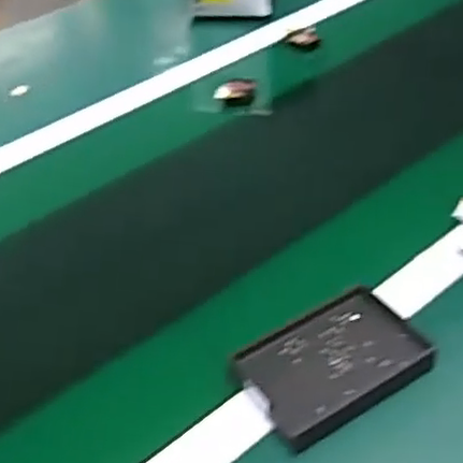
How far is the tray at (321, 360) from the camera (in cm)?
57.0
